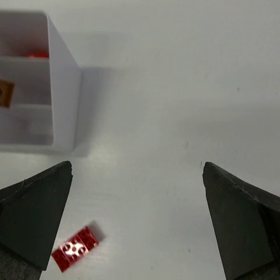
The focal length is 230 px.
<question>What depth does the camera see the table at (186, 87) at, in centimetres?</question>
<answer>Roughly 36.3 cm.</answer>
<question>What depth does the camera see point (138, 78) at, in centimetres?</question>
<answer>Roughly 37.3 cm.</answer>
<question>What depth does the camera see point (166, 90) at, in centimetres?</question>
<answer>Roughly 36.5 cm.</answer>
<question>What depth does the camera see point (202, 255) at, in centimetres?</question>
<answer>Roughly 31.9 cm.</answer>
